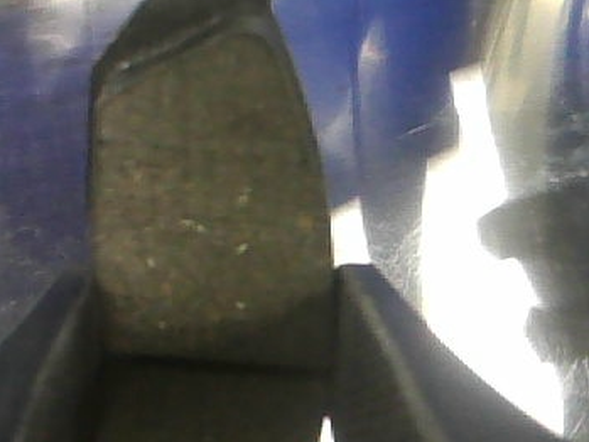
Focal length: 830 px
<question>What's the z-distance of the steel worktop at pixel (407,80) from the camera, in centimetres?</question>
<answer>53.9</answer>
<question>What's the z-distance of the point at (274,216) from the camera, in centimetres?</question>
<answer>11.1</answer>
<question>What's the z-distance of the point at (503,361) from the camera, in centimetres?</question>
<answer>40.0</answer>
